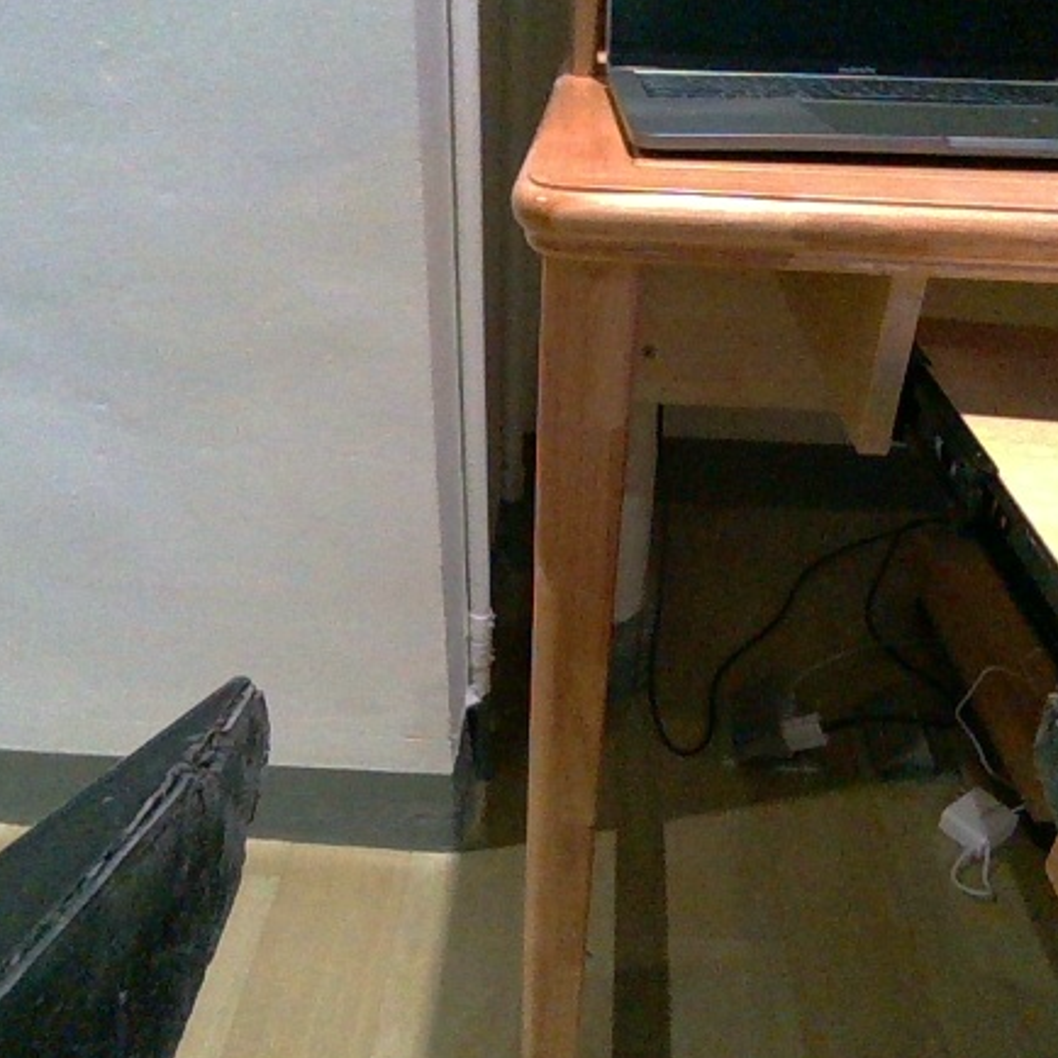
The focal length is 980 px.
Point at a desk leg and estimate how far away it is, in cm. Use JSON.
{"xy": [591, 298], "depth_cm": 36.3}
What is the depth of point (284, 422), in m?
0.74
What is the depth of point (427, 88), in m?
0.63
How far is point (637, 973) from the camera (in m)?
0.87
